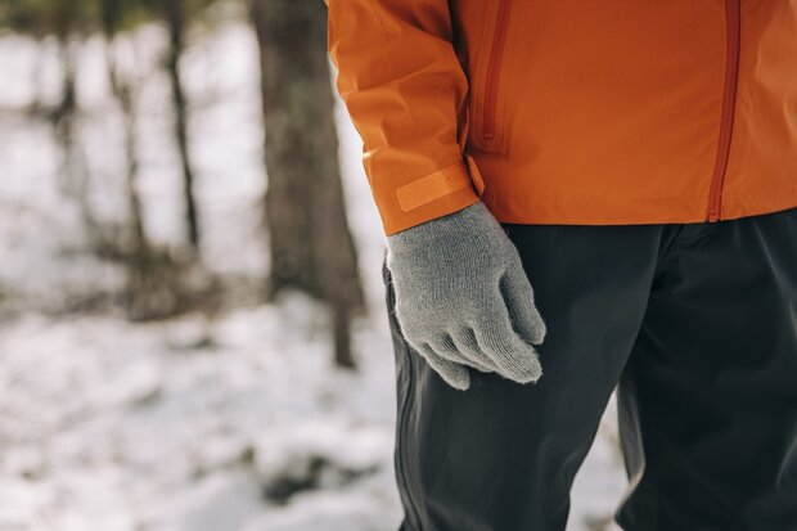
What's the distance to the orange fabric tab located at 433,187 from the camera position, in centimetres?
115.1 cm
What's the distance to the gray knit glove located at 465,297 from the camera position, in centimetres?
113.6 cm
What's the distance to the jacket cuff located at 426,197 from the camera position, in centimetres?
115.2 cm
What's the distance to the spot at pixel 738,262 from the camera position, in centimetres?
121.6 cm
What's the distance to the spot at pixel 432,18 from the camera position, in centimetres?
117.7 cm
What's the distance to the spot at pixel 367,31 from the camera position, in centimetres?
115.9 cm
